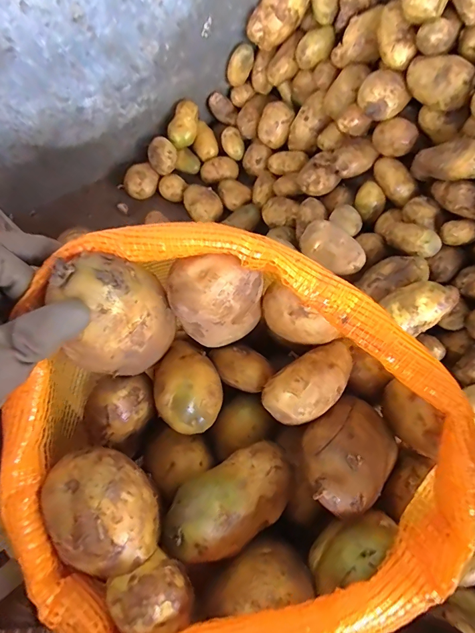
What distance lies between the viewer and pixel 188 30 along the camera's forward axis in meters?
0.717

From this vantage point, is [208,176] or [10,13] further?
[208,176]

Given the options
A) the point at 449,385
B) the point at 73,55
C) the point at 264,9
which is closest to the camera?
the point at 449,385

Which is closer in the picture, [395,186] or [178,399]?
[178,399]

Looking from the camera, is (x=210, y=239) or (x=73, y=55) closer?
(x=210, y=239)

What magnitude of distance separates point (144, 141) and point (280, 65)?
32.5 centimetres

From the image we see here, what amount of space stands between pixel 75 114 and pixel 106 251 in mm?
619

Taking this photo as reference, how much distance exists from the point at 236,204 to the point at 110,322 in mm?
612

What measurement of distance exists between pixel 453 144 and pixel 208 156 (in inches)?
19.44

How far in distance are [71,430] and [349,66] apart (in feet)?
2.514

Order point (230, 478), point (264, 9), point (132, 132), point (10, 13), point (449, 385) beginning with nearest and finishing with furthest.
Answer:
point (449, 385)
point (230, 478)
point (10, 13)
point (264, 9)
point (132, 132)

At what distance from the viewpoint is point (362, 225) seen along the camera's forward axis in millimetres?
692

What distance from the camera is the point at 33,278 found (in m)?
0.246

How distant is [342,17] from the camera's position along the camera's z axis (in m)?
0.691

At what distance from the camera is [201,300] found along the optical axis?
0.267 meters

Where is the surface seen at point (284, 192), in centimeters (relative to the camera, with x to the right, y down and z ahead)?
(9.7, -25.5, 77.8)

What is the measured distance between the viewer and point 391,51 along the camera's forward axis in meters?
0.617

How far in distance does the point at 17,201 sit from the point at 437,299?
0.798 meters

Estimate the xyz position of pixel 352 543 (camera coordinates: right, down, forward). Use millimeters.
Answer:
(78, 154, 256)

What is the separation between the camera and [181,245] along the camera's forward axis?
10.15 inches

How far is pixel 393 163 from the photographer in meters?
0.669

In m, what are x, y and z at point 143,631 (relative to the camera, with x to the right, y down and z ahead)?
(-0.053, 0.179, 0.215)

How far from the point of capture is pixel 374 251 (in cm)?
66.8
